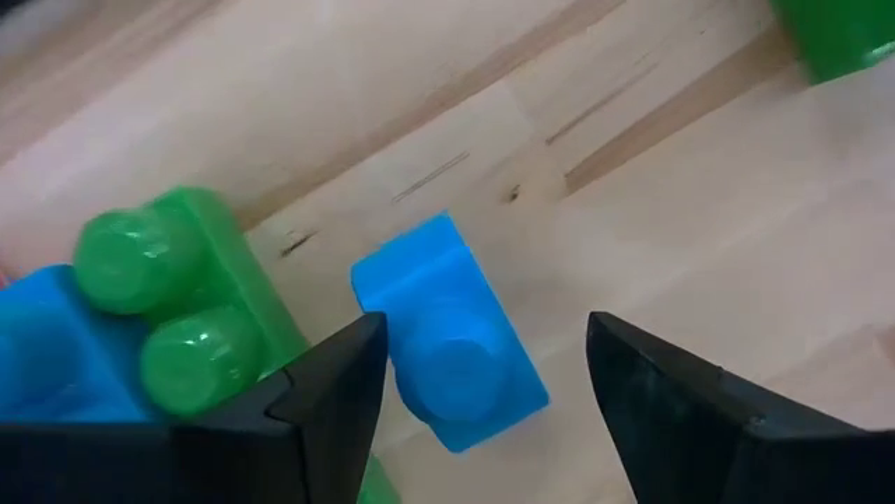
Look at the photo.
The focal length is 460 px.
By how much, and which way, is the single blue block at (450, 340) off to the side of the gripper?
Answer: That's 10 mm left.
